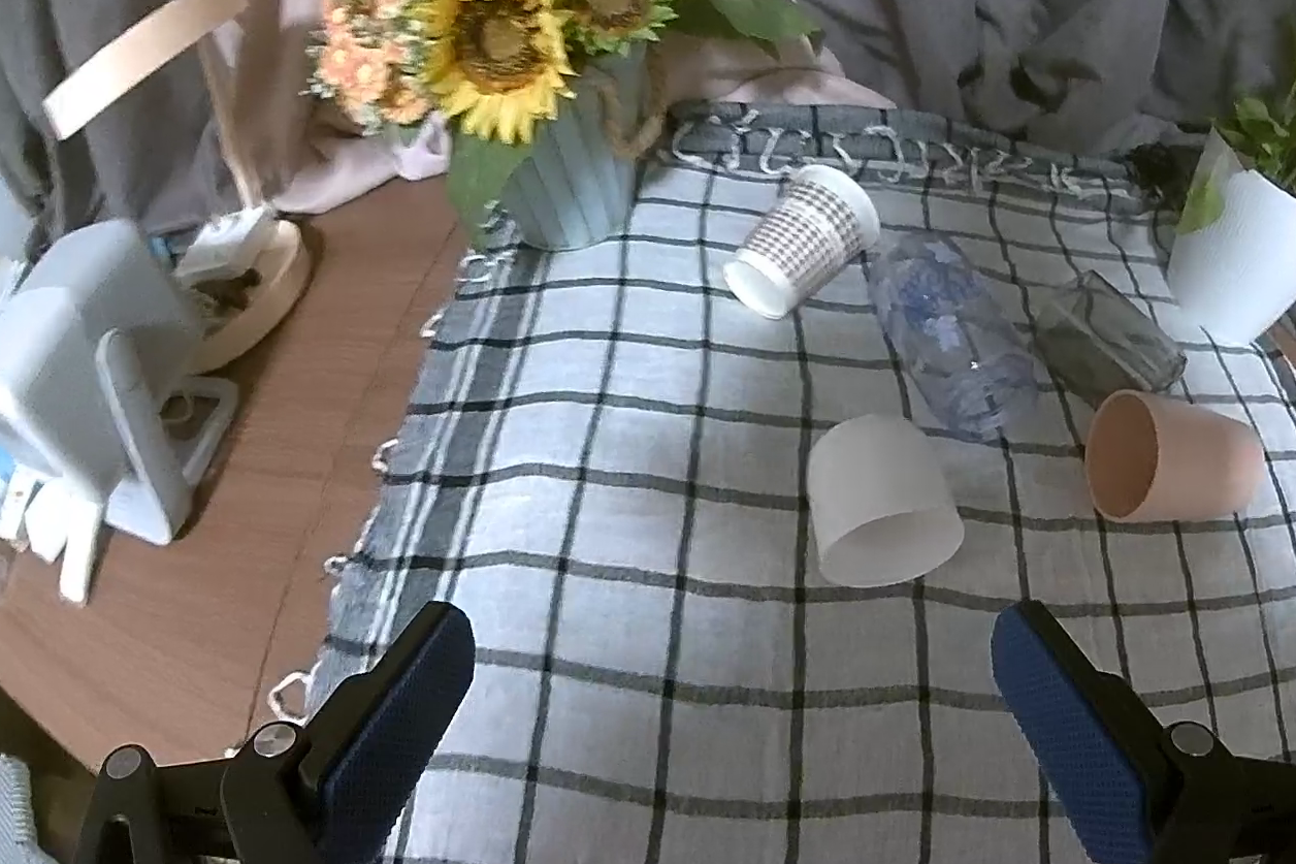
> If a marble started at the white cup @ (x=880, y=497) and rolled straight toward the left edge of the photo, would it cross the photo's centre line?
Yes.
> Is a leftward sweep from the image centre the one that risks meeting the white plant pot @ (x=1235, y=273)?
No.
